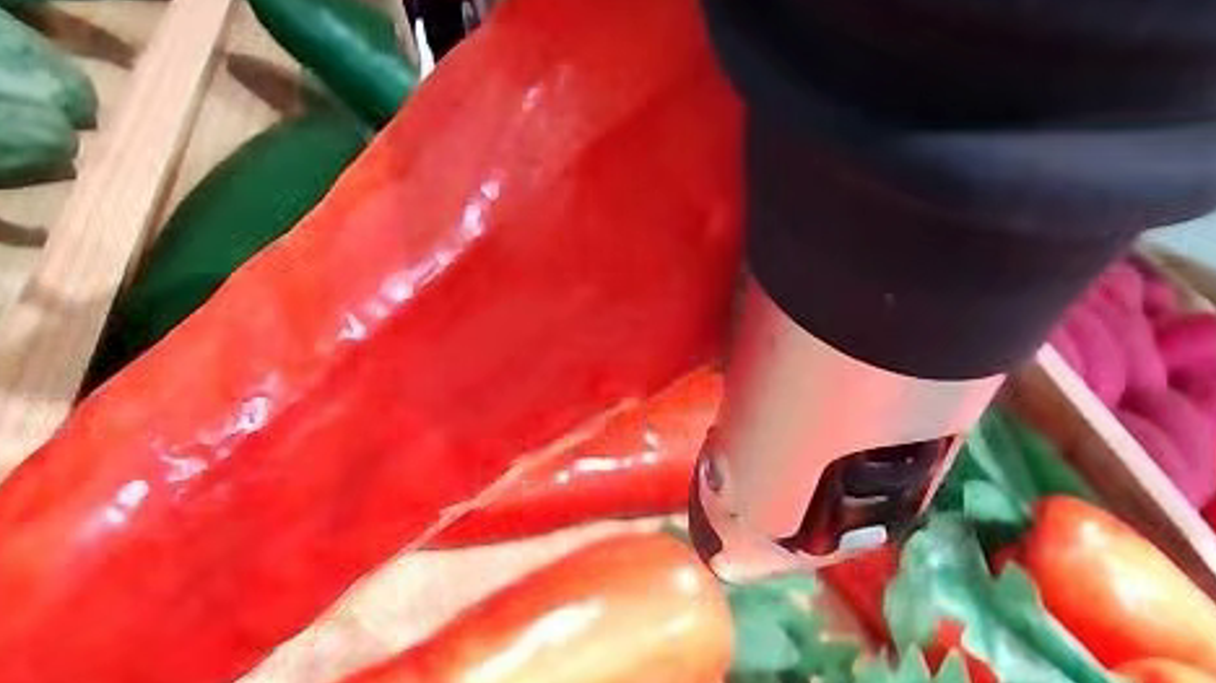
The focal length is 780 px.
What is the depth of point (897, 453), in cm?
8.3
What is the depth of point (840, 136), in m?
0.061
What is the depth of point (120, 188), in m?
0.211
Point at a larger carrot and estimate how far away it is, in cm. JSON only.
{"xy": [1110, 588], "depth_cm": 25.4}
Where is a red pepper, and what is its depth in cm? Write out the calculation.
Pixel: (518, 268)
Edges: (206, 306), (427, 537)
Apparent span = sqrt((427 - 206)**2 + (537 - 306)**2) = 320 px
True span ~ 3.8 cm
Distance = focal length * true span / apparent span = 780 * 3.8 / 320 = 9.3 cm
